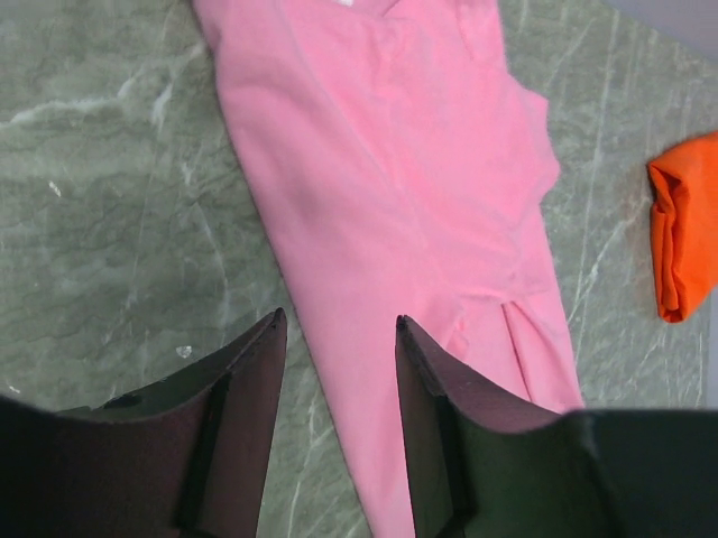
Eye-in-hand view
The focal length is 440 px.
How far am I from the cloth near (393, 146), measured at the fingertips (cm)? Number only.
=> 16.8
